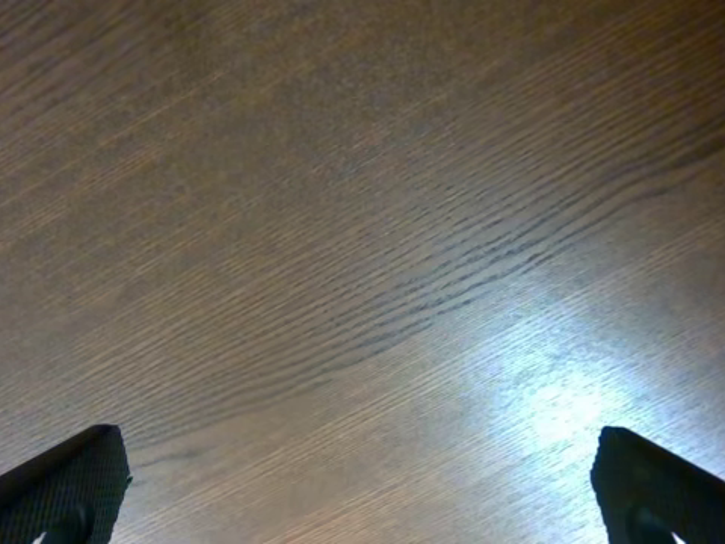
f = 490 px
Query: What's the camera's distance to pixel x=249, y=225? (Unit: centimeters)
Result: ~22.1cm
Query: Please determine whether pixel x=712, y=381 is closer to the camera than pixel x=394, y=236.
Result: No
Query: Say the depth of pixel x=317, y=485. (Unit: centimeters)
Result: ~26.7cm
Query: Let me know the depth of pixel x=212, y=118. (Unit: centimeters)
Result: ~20.6cm
